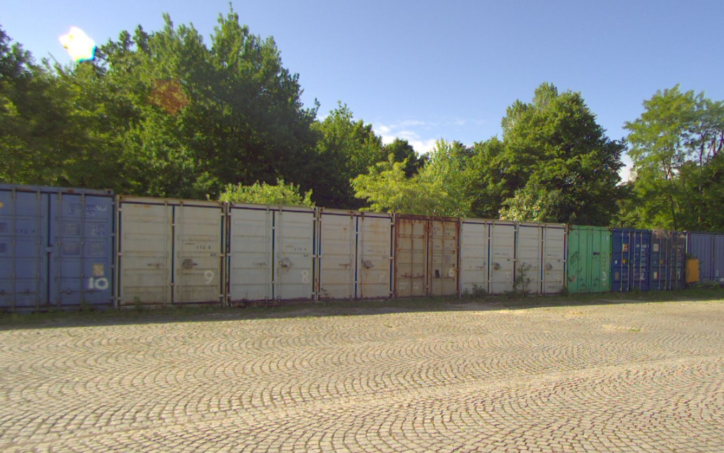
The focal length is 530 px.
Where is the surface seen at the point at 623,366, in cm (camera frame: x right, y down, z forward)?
(387, 198, 756)

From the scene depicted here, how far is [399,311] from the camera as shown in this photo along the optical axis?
12798 mm

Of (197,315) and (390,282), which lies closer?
(197,315)

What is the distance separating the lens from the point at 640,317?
41.6 feet

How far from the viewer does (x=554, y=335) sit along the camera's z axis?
32.2ft

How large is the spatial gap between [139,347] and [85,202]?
18.3 ft

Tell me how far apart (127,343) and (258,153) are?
90.8 ft

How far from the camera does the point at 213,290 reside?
13494 millimetres

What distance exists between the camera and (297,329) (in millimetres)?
10043

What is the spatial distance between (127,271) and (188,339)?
4.73 meters

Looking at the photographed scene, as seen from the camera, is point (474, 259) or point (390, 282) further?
point (474, 259)

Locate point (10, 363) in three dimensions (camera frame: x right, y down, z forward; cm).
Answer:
(-443, 168, 696)

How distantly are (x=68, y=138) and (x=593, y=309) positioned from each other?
1065 inches

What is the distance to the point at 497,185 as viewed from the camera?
148 feet

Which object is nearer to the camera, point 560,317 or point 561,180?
point 560,317

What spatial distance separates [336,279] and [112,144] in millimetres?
27170

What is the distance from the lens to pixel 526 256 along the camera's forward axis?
60.2 feet

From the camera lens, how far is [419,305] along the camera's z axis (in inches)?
564

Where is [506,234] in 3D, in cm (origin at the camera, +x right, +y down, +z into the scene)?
(492, 28, 1793)

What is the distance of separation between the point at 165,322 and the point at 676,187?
4697 centimetres

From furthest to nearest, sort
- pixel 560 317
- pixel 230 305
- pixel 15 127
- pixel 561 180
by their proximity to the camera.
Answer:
pixel 561 180
pixel 15 127
pixel 230 305
pixel 560 317

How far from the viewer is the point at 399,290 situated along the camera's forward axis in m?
15.9

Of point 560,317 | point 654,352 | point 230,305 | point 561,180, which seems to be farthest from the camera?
point 561,180
